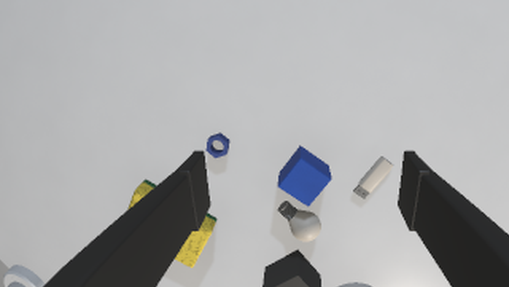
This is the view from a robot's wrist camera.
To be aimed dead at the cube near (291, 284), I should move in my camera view down.
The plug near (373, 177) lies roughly 0.191 meters from the fingertips.
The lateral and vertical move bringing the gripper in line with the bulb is 0.002 meters left and 0.113 meters down.
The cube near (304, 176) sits 0.150 meters from the gripper's fingertips.
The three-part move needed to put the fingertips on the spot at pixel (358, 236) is 0.058 meters right, 0.148 meters down and 0.168 meters forward.
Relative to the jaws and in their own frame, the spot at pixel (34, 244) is 0.363 meters left, 0.187 meters down and 0.159 meters forward.
